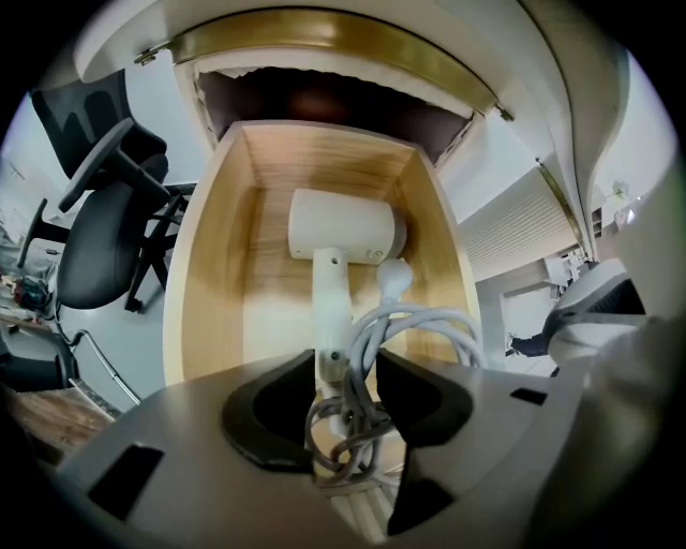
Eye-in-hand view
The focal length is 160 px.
- Which is closer: the spot at pixel column 324, row 301, the white hair dryer at column 344, row 227?
- The spot at pixel column 324, row 301.
- Give the range difference of the spot at pixel column 288, row 207 relative to the spot at pixel column 343, row 320.
- 10 cm.
- Camera distance of the spot at pixel column 445, row 291?
- 13 cm.
- Now determine: the spot at pixel column 354, row 380 or the spot at pixel column 450, row 209, which is farther from the camera?
- The spot at pixel column 450, row 209.
- How distant is the white hair dryer at column 344, row 227 from the spot at pixel column 445, row 291?
- 11 cm.
- Report the depth value at the spot at pixel column 396, row 253.
- 16 cm.
